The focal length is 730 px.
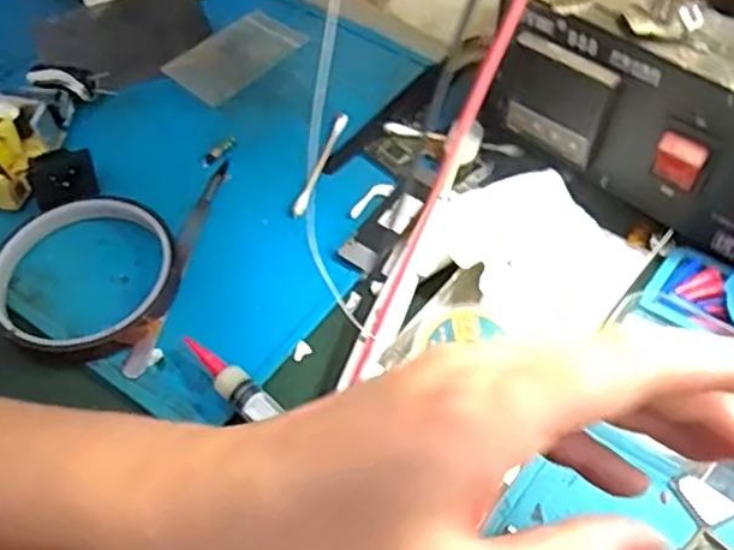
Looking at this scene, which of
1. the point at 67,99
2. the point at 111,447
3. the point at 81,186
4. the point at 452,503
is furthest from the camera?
the point at 67,99

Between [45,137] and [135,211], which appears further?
[45,137]

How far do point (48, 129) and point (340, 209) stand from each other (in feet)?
0.54

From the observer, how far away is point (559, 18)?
313 mm

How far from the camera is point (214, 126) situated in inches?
15.77

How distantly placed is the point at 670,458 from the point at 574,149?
0.14 m

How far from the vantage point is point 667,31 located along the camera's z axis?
296mm

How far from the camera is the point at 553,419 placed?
0.17m

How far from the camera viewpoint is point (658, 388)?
0.18 m

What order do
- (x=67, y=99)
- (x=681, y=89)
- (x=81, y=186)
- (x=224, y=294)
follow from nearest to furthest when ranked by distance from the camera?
(x=681, y=89)
(x=224, y=294)
(x=81, y=186)
(x=67, y=99)

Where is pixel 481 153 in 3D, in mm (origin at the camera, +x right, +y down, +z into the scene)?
(57, -60, 381)

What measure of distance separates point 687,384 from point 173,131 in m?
0.30

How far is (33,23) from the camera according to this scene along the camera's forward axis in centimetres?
46.9

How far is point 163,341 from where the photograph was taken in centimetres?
31.8

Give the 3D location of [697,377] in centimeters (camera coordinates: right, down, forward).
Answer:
(8.1, 2.6, 18.0)

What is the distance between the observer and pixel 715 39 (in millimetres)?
297

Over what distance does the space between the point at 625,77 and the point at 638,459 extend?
0.15m

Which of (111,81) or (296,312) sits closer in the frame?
(296,312)

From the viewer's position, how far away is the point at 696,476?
0.27 m

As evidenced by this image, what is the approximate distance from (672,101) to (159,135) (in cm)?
24.8

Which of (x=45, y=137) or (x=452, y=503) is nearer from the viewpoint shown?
(x=452, y=503)

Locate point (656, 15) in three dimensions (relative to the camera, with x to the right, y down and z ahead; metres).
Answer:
(0.111, -0.099, 0.298)

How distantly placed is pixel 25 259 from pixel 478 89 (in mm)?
226
